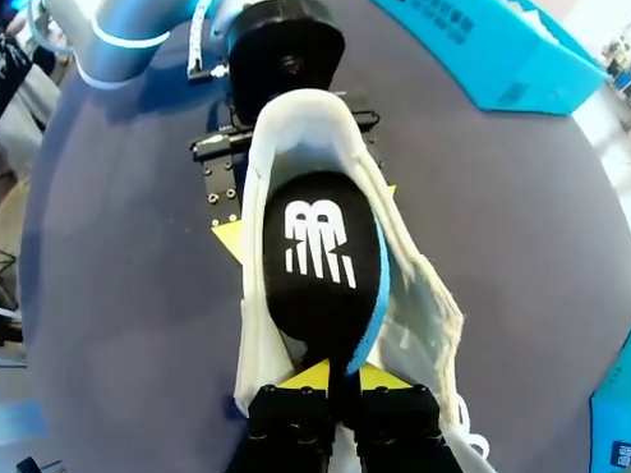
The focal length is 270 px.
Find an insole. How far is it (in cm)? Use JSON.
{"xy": [326, 274], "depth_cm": 11.0}
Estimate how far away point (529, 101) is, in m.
0.268
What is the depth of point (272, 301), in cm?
10.9
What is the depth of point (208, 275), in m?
0.186
